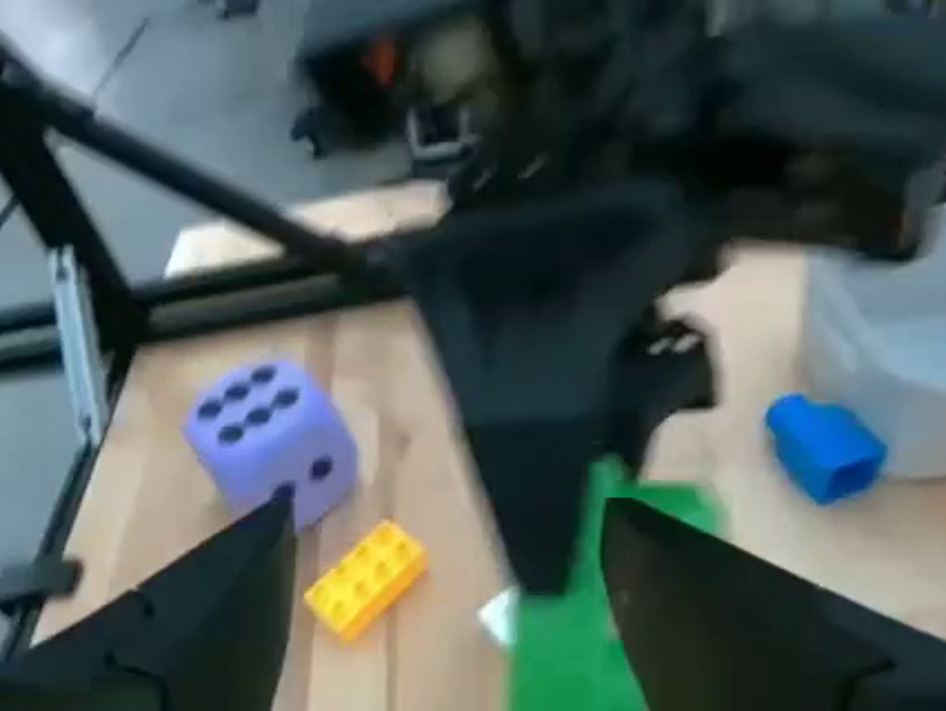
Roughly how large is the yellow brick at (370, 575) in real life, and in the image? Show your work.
Real size ≈ 6.5 cm
Endpoints: (324, 622), (409, 537)
Size in pixels = sqrt((409 - 324)^2 + (622 - 537)^2) = 120 px
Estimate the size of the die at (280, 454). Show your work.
Real size ≈ 10.2 cm
Endpoints: (230, 375), (319, 516)
Size in pixels = sqrt((319 - 230)^2 + (516 - 375)^2) = 167 px
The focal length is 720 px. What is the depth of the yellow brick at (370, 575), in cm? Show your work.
Distance = focal length * real size / size in pixels = 720 * 6.5 / 120 = 39.0 cm
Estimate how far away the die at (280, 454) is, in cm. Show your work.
Distance = focal length * real size / size in pixels = 720 * 10.2 / 167 = 44.0 cm
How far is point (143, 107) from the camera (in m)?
3.277
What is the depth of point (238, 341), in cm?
60.5
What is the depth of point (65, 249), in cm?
55.6
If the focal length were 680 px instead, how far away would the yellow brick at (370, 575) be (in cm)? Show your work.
Distance = focal length * real size / size in pixels = 680 * 6.5 / 120 = 36.8 cm
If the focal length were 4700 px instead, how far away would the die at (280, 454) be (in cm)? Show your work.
Distance = focal length * real size / size in pixels = 4700 * 10.2 / 167 = 287.1 cm
